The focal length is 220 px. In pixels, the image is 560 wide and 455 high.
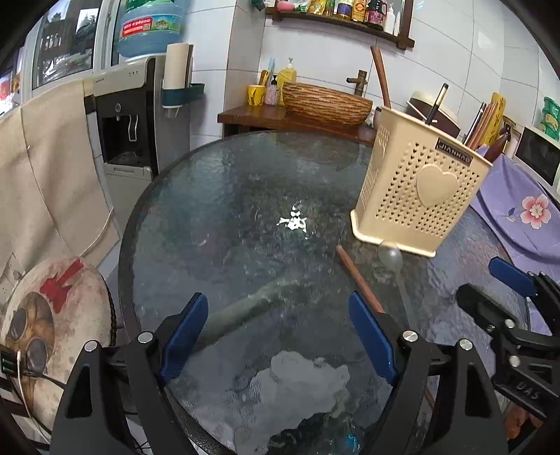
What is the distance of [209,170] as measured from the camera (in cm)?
34.2

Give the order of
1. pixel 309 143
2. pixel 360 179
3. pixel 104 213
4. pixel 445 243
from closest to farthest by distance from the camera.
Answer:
1. pixel 445 243
2. pixel 360 179
3. pixel 309 143
4. pixel 104 213

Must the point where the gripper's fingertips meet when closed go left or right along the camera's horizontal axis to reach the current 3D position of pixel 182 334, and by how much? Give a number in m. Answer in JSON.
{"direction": "left", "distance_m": 0.040}

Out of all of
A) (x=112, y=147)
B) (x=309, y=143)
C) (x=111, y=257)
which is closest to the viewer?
(x=309, y=143)

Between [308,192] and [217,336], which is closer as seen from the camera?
[217,336]

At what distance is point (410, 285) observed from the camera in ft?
0.686

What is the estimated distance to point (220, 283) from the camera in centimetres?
18.7

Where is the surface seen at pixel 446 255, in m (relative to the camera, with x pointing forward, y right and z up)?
(0.258, 0.259, -0.031)

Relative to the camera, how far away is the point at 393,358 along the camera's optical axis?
61 millimetres

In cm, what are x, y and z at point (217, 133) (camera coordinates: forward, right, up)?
(82.3, -26.8, 44.0)

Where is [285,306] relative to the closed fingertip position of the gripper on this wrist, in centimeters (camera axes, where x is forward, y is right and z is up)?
(4.8, 0.5, -2.6)

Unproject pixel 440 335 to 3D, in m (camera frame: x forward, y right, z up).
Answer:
(0.160, 0.169, -0.105)

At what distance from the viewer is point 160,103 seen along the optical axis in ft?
1.807

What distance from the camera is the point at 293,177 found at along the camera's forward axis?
35.5cm

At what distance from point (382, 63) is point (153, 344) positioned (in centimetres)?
30.0

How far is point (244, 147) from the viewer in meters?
0.436

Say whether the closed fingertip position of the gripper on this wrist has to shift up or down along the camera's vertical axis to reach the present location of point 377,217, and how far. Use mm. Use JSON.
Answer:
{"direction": "up", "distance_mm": 55}

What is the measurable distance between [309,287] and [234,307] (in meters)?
0.072

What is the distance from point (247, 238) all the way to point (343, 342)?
14.4 centimetres

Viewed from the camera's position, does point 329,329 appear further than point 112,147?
No

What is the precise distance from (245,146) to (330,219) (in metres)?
0.281

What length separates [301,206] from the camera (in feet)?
0.960

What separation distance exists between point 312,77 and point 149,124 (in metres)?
0.843

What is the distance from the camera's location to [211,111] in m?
0.761

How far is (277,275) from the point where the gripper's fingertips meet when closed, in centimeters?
7.1

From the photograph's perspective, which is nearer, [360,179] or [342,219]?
[342,219]

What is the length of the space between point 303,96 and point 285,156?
1.383 ft
